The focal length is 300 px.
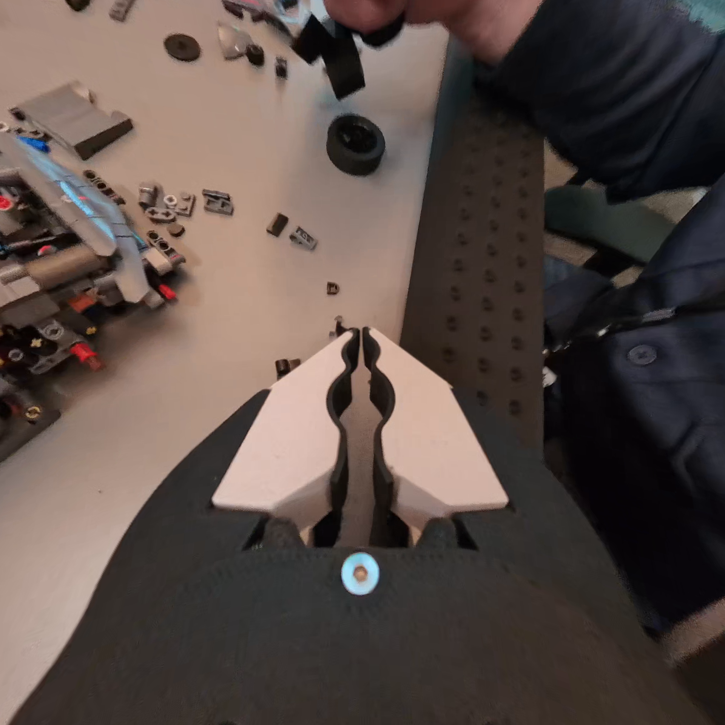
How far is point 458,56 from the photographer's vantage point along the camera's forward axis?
26.9cm

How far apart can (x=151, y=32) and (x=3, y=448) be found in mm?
294

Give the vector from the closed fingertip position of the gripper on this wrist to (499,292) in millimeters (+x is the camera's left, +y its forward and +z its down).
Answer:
(-93, 54, -32)

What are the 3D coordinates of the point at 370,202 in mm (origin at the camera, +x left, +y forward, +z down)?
(-6, 228, -120)

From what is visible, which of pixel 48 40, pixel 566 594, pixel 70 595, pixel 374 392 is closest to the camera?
pixel 566 594

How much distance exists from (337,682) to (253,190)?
24.4 centimetres

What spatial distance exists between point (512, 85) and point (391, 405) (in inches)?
11.75

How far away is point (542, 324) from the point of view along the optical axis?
208 mm

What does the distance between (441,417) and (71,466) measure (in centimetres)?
18.1

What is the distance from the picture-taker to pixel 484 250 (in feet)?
0.70

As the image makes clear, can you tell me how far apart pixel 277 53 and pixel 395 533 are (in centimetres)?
35.8

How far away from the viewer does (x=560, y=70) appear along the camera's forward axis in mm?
229

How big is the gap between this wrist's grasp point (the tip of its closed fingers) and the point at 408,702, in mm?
128

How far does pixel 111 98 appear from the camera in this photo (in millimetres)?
203

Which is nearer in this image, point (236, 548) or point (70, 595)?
point (236, 548)

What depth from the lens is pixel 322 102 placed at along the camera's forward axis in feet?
0.80

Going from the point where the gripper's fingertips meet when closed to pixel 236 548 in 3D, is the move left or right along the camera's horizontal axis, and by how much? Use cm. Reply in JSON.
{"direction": "left", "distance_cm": 2.3}

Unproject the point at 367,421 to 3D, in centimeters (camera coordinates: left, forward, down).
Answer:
(-0.3, 18.6, 3.6)

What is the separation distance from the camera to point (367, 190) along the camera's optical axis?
23.0 centimetres

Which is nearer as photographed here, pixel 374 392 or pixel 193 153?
pixel 374 392

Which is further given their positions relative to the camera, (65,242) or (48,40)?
(48,40)

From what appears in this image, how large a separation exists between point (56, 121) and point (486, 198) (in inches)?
10.95

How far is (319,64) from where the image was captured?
252 millimetres

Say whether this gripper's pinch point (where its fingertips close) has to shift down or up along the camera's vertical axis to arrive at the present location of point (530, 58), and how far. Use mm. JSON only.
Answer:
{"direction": "up", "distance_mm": 208}

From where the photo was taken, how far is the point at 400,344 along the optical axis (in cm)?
19.7

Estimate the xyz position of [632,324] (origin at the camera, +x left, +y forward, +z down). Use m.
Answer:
(-0.204, 0.230, -0.028)

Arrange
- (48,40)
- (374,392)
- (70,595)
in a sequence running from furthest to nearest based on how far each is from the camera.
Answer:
(48,40) > (70,595) > (374,392)
